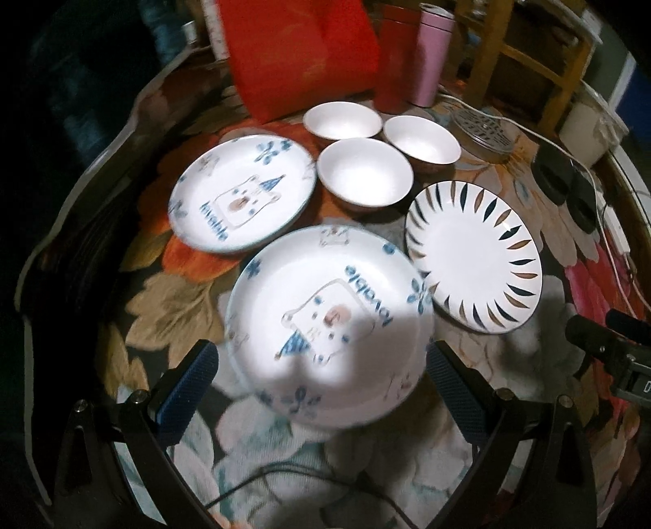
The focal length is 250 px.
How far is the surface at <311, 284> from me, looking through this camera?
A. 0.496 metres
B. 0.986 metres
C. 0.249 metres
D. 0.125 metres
C. 0.249 metres

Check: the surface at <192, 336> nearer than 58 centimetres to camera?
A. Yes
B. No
A. Yes

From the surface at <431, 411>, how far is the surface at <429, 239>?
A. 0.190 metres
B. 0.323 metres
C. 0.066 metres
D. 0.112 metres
A. 0.190 metres

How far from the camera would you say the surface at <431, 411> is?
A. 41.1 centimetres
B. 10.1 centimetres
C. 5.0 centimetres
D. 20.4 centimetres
D. 20.4 centimetres

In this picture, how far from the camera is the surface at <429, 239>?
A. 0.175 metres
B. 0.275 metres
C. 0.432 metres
B. 0.275 metres

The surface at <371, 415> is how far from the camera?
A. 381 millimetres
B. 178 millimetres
B. 178 millimetres

